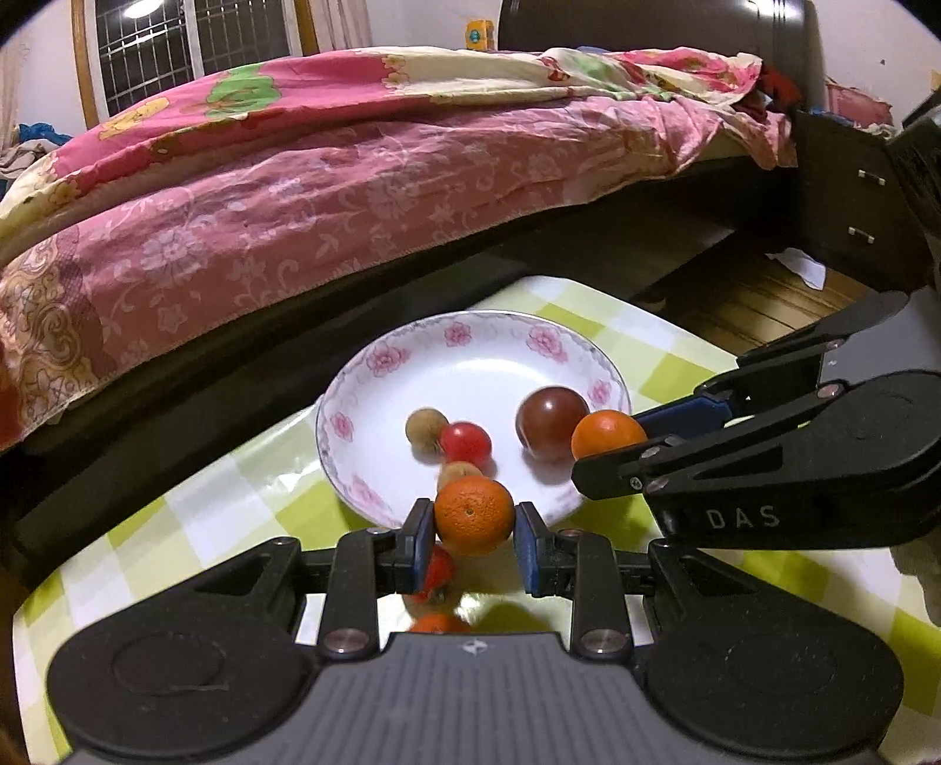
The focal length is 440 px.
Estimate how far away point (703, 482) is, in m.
0.10
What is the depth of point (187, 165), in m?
0.22
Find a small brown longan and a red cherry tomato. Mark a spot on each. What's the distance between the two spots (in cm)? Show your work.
Small brown longan: at (423, 426), depth ≈ 24.5 cm
Red cherry tomato: at (465, 442), depth ≈ 22.9 cm
Difference in the image plane ≈ 2.5 cm
Depth difference = 24.5 - 22.9 = 1.6 cm
Straight-line distance = sqrt(difference in the image plane^2 + depth difference^2) = sqrt(2.5^2 + 1.6^2) = 3.0 cm
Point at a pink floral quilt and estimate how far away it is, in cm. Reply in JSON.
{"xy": [246, 187], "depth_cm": 23.5}
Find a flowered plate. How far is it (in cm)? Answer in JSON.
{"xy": [471, 365], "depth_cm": 30.4}
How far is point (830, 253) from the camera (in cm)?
96.4
